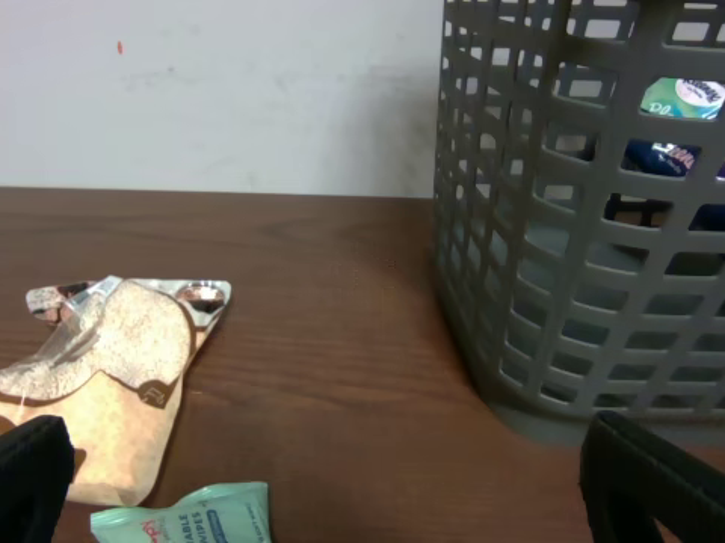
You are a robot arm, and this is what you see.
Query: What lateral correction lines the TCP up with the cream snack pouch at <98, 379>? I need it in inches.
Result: Left 5.1 in
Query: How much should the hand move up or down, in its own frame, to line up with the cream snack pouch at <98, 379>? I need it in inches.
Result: Down 4.9 in
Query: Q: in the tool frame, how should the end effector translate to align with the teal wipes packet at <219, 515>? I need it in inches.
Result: Left 1.5 in / down 5.0 in
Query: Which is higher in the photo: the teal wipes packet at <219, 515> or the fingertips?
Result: The fingertips
